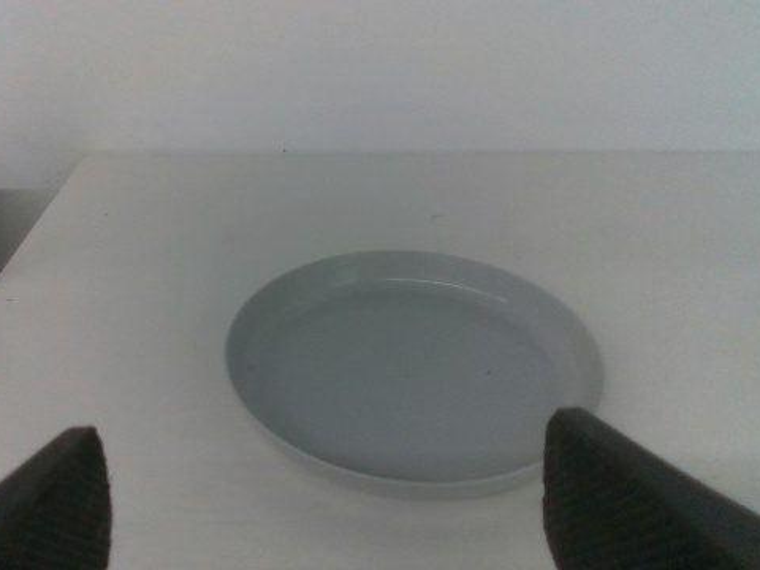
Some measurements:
> Is the target, the grey bowl located at (410, 358), left or right of where the fingers are?
right
> how far ahead along the gripper direction is the grey bowl located at (410, 358)
(Unit: inches)
roughly 9.7 inches
